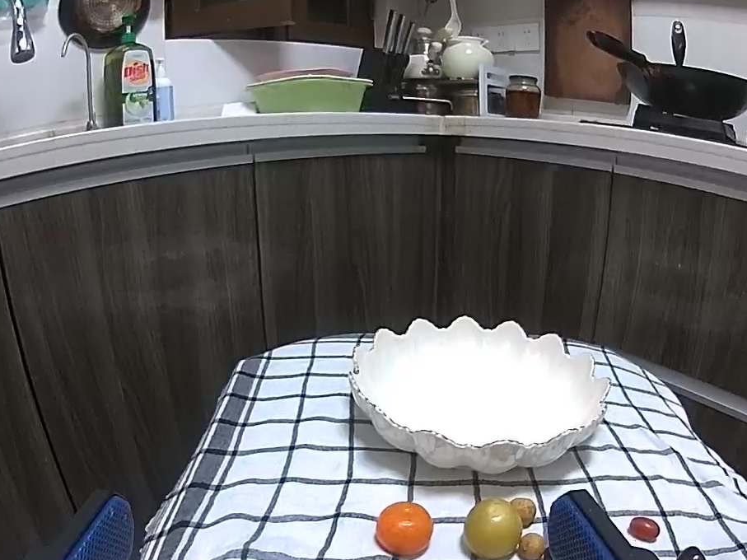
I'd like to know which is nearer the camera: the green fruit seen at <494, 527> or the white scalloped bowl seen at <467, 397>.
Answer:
The green fruit.
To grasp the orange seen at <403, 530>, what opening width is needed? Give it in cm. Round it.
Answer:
Close to 4 cm.
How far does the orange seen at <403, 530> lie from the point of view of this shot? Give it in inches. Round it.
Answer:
About 14 in from the camera.
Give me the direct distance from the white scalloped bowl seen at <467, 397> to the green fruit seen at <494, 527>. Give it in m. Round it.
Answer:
Roughly 0.25 m.
